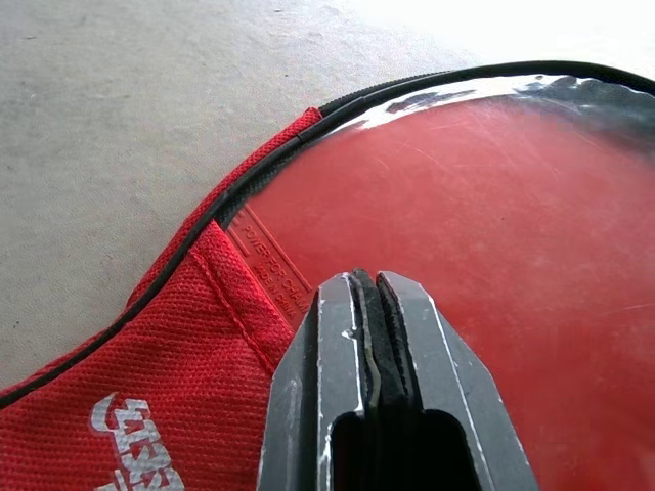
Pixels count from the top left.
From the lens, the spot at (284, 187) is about 12.3 centimeters away.
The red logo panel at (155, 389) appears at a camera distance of 9.6 centimeters.
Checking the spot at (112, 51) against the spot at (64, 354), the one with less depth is the spot at (64, 354).
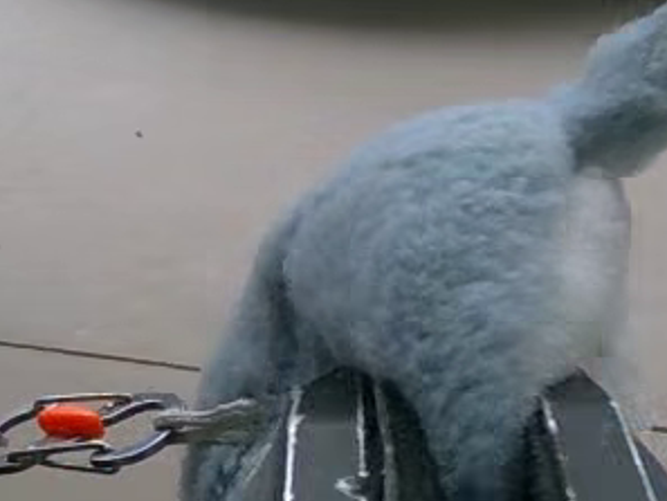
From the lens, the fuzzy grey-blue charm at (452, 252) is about 8.0 centimeters away.
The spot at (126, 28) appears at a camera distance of 20.6 centimeters.
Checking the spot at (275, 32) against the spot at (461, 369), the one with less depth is the spot at (461, 369).
